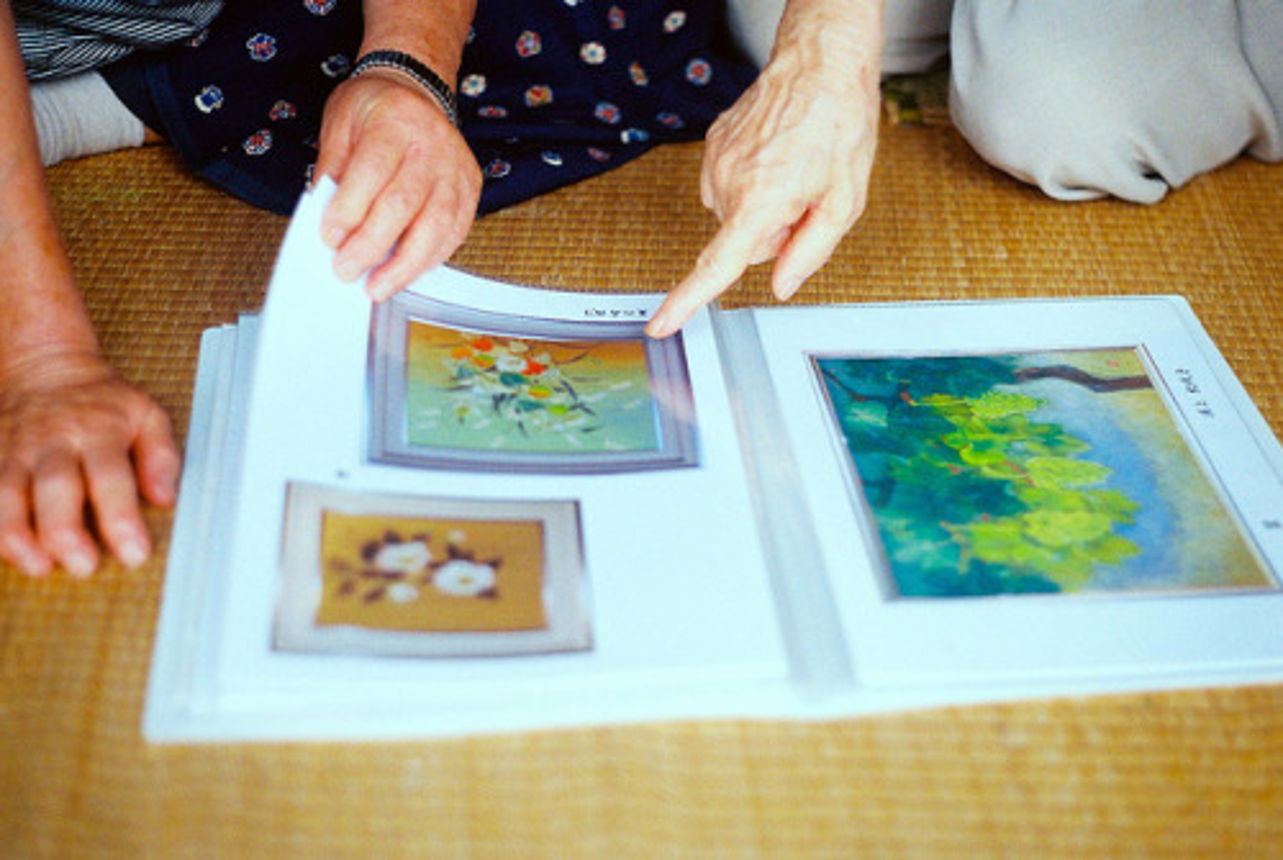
Q1. How far does the beaded bracelet lie from the point of view of this shot?
A1. About 38.2 inches.

Q2. Assess if the spot at (x=1171, y=732) is at a larger distance from the camera than the spot at (x=827, y=16).
A2. No.

Q3. How much extra distance from the camera does the spot at (x=1109, y=365) have compared with the spot at (x=858, y=571)?
A3. About 5.0 inches.

